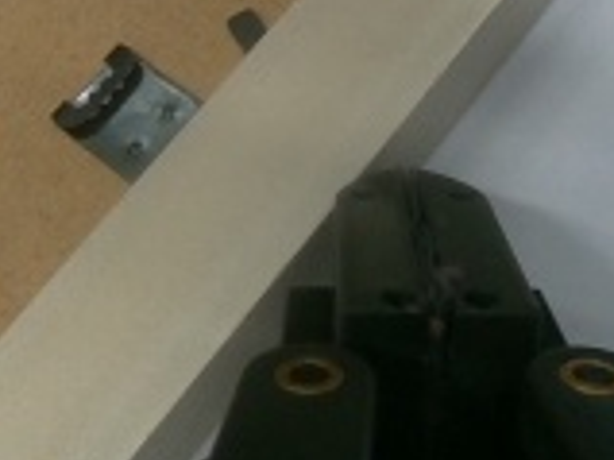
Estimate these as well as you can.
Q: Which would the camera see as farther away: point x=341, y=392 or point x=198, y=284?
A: point x=198, y=284
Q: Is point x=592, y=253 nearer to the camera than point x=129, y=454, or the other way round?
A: point x=129, y=454
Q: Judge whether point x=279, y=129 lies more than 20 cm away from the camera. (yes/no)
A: no
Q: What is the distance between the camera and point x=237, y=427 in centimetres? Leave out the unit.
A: 6.6
